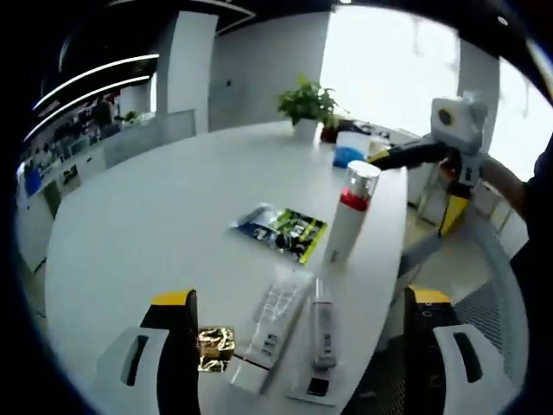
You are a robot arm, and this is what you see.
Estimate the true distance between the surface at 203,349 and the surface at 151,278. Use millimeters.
about 146 mm
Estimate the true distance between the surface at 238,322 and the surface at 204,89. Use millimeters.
about 2919 mm
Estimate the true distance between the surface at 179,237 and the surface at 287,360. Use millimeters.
about 277 mm
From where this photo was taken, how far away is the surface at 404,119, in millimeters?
about 1688 mm
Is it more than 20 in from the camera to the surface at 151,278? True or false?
false
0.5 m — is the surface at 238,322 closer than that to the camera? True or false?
true
